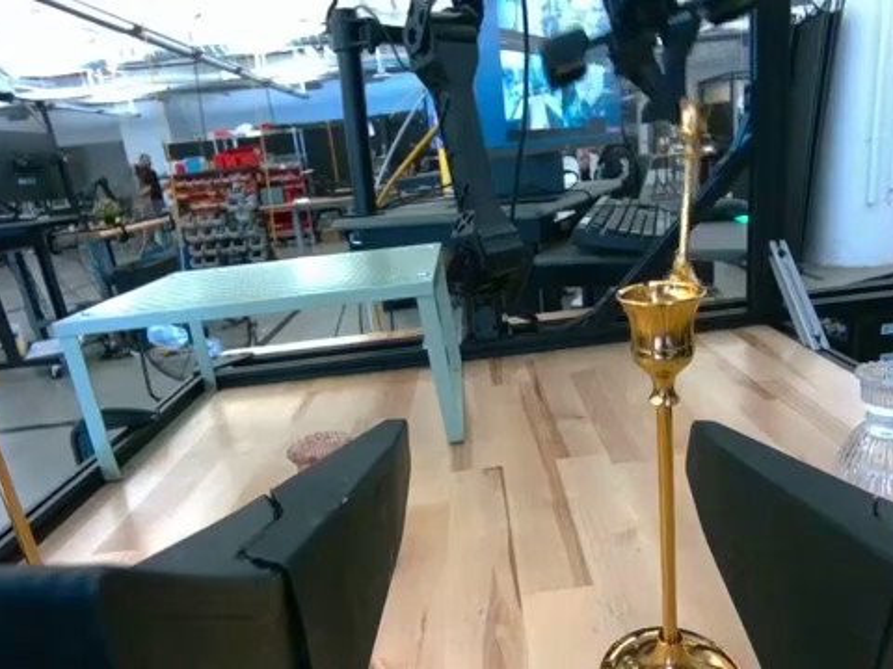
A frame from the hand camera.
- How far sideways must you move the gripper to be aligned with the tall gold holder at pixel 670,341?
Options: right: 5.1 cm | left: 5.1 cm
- right: 5.1 cm
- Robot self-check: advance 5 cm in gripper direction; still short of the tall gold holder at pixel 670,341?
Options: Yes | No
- Yes
